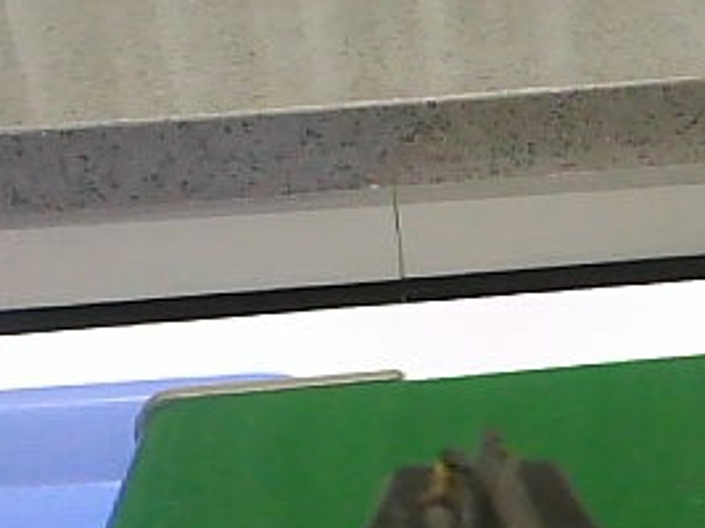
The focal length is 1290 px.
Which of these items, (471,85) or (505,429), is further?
(471,85)

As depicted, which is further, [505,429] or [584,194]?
[584,194]

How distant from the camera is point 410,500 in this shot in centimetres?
10.9

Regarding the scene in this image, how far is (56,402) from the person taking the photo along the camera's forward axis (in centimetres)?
46.7

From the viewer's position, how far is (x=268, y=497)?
1.109ft

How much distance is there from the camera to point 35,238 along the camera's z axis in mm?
577

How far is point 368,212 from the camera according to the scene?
56.6 centimetres

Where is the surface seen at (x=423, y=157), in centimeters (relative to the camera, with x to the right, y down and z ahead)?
(3.0, -4.5, 54.7)

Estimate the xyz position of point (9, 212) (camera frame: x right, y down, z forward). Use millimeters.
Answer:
(-145, -22, 568)

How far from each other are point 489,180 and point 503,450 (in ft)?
0.742

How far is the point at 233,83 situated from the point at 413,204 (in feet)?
0.316

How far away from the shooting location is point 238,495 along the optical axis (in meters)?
0.341

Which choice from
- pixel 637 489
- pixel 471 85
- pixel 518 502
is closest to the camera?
pixel 518 502

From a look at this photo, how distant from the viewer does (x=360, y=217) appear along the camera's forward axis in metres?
0.568

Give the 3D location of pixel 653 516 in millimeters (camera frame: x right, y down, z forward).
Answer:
(73, 61, 309)

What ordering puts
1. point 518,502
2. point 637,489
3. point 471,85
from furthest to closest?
1. point 471,85
2. point 637,489
3. point 518,502

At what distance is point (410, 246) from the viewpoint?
57.3cm

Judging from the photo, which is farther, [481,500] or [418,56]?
[418,56]

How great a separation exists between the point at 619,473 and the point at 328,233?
26.7 cm

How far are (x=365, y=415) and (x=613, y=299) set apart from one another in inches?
8.13

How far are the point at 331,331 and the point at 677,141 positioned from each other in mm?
167

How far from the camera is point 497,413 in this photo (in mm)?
358

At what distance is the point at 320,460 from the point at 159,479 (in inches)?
1.69
